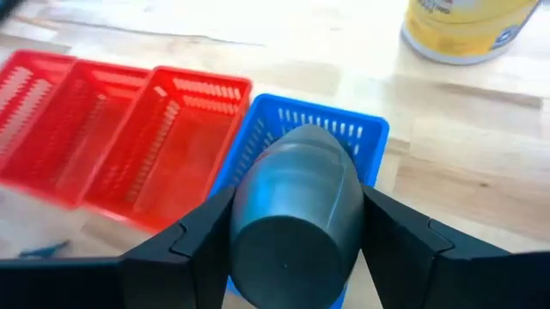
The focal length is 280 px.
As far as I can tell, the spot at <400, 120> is 10.6 inches from the camera.
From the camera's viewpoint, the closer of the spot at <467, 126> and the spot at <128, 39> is the spot at <467, 126>.
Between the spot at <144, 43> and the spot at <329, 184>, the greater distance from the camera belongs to the spot at <144, 43>.
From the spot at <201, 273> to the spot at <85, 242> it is 11.5 inches.
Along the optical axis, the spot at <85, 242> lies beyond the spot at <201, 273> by 8.8 inches.
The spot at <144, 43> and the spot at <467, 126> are 16.2 inches apart.
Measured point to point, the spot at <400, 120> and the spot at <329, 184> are 8.8 inches apart.
